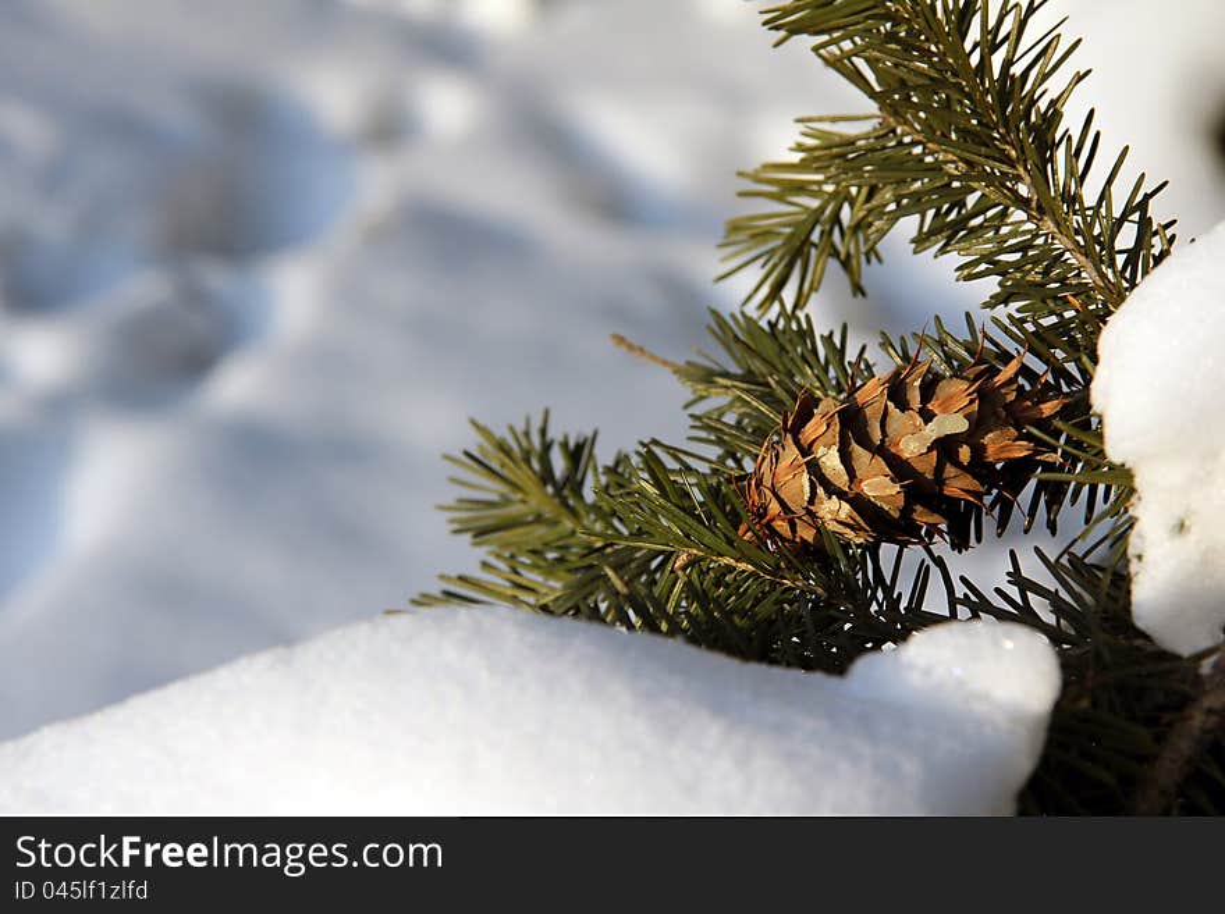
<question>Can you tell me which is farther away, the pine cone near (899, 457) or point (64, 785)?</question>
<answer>The pine cone near (899, 457)</answer>
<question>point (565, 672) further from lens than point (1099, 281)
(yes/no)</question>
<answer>No</answer>
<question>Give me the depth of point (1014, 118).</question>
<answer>35.3 centimeters</answer>
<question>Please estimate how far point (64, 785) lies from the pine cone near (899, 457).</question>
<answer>16.1 centimeters</answer>
